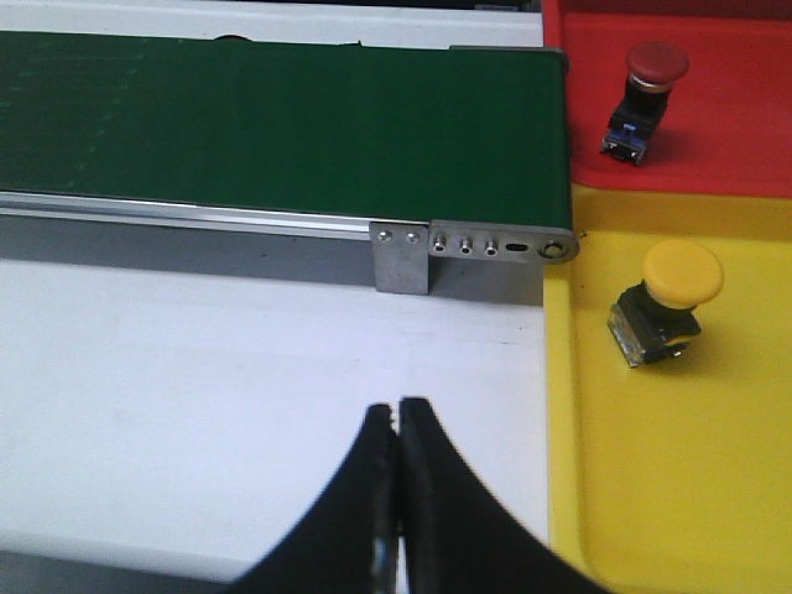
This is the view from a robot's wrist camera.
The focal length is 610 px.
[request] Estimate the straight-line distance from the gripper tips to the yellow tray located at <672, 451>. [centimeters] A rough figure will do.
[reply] 26
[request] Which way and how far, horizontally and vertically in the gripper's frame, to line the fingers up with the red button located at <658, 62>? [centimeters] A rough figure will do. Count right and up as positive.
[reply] (16, 6)
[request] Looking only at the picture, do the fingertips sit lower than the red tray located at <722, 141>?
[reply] yes
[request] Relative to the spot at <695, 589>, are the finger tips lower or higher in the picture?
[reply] higher
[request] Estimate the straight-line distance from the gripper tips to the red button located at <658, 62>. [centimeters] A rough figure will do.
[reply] 36
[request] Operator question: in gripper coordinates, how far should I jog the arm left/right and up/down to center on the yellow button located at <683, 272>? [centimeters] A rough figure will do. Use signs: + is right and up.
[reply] (14, -3)
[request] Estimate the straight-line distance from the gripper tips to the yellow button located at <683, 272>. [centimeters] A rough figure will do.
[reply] 23
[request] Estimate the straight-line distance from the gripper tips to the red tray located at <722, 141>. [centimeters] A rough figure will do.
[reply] 43
